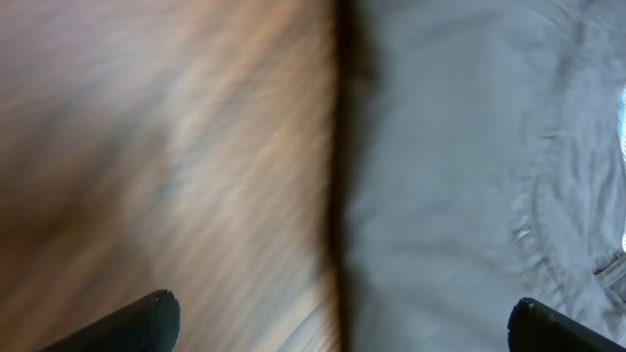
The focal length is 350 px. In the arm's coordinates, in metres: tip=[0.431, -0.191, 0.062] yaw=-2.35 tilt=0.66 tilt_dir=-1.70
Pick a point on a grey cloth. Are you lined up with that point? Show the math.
Grey cloth: pixel (482, 217)
Spot straight below the gripper: (259, 249)
Gap right in the picture ~ 0.141 m
Gap up in the picture ~ 0.005 m
Picture right, in the arm's axes = (cos(yaw), sin(yaw)) = (cos(-2.35), sin(-2.35)) = (-0.703, -0.711)
Picture up, in the arm's axes = (-sin(yaw), cos(yaw)) = (0.711, -0.703)
Move = gap right * picture right + gap up * picture up = 0.141 * (-0.703, -0.711) + 0.005 * (0.711, -0.703) = (-0.096, -0.104) m
Target = tip + move = (0.431, -0.191) + (-0.096, -0.104) = (0.335, -0.295) m
Distance to move = sqrt((-0.096)**2 + (-0.104)**2) = 0.142 m
Lined up (within 0.02 m)? 0.142 >= 0.02, so no
